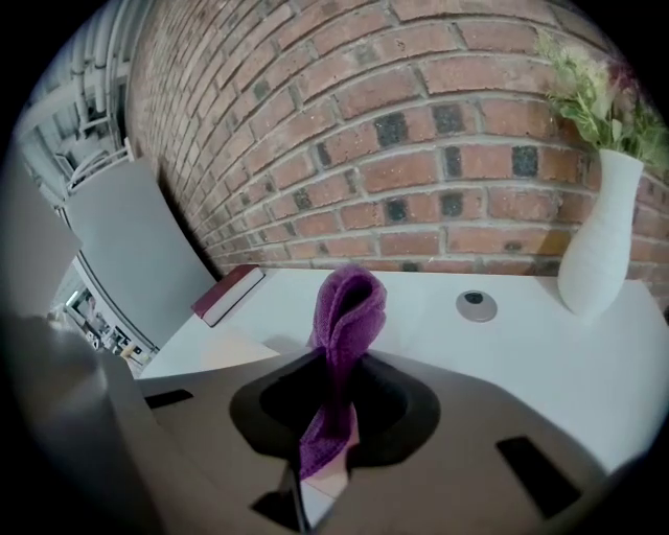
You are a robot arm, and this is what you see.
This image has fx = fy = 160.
**What's the distance to the spot at pixel (457, 342) from the camera position?
(1) 15.2 centimeters
(2) 9.8 centimeters**
1

**Do you think the spot at pixel (320, 249) or the spot at pixel (281, 146) is closer to the camera?
(1) the spot at pixel (281, 146)
(2) the spot at pixel (320, 249)**
1

**Figure out whether the spot at pixel (281, 347) or the spot at pixel (413, 369) is nearer the camera.
(1) the spot at pixel (413, 369)
(2) the spot at pixel (281, 347)**
1

**Seen from the camera, which is farther off, the spot at pixel (307, 308) or the spot at pixel (386, 335)?
(1) the spot at pixel (386, 335)
(2) the spot at pixel (307, 308)**
2

**how far apart the spot at pixel (386, 335) and the spot at pixel (413, 369)
(1) 13.6 centimeters
(2) 27.4 centimeters
(3) 6.8 centimeters**
1

